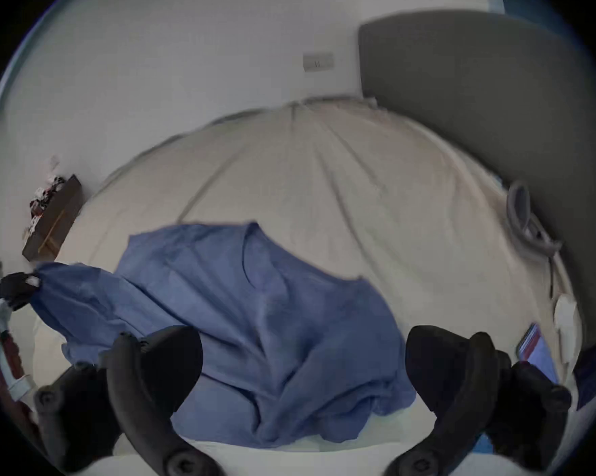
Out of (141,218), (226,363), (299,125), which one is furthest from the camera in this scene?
(299,125)

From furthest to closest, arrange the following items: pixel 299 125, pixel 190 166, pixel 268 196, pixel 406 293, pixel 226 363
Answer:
pixel 299 125 > pixel 190 166 > pixel 268 196 > pixel 406 293 > pixel 226 363

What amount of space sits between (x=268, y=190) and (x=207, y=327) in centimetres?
28.3

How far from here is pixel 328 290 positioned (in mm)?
233

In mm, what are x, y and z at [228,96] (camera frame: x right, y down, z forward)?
(-399, -805, 857)

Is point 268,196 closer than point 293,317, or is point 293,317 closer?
point 293,317

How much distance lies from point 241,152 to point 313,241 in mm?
425

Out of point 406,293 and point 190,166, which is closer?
point 406,293

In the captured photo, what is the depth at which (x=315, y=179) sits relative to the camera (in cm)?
39.0

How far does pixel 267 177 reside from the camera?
42.2 centimetres

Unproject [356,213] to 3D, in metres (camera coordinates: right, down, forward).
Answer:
(0.098, -0.042, 0.313)

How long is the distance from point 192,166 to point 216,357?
58.6 cm

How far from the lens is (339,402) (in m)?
0.146

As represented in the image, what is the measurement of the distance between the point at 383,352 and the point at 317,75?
4.111 feet

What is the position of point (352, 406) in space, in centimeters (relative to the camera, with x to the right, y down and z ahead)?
(5.5, 17.3, 14.1)

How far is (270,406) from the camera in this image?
0.152m

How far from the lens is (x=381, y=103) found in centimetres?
76.1

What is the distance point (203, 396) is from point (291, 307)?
0.534 ft

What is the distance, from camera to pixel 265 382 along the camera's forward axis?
17.1cm

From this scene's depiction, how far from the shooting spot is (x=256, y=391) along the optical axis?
0.164 m

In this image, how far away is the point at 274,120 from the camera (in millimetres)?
737

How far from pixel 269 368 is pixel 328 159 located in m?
0.435

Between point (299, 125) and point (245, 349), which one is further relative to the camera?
point (299, 125)
